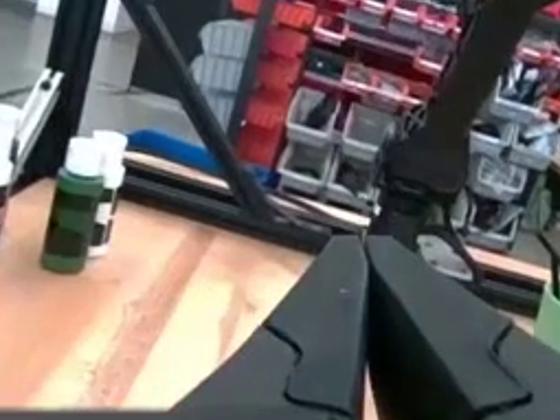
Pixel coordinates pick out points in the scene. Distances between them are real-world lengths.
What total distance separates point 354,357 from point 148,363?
1.337ft

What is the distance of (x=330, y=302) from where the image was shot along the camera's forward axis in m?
0.081

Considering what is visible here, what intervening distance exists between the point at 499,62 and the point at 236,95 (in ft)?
6.852

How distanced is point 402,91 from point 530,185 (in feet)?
1.645

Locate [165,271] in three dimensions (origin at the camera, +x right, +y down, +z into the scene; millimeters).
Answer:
(-93, 49, 590)

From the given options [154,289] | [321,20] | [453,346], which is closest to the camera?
[453,346]

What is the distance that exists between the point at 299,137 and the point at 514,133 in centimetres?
68.2

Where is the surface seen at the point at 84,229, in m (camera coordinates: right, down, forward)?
(-0.144, 0.014, 0.532)

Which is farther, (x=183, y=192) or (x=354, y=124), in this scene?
(x=354, y=124)

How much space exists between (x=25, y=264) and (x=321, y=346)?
0.503 meters

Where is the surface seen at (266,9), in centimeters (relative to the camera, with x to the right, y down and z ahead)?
(-4.6, -71.7, 250.5)

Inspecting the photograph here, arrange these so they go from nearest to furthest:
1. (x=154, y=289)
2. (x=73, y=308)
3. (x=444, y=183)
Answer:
(x=73, y=308)
(x=154, y=289)
(x=444, y=183)

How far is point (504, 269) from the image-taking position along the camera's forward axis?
2.469 ft

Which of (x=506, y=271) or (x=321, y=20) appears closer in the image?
(x=506, y=271)

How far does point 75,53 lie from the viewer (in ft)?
2.220

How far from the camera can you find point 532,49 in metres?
2.095

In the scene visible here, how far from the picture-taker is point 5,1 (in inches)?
184.35

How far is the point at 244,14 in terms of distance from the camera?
2.611 metres

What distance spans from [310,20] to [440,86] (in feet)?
6.353

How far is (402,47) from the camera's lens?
2261 millimetres

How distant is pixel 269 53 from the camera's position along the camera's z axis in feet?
8.454

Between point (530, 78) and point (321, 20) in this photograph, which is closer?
point (530, 78)

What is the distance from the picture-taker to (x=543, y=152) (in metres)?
2.096
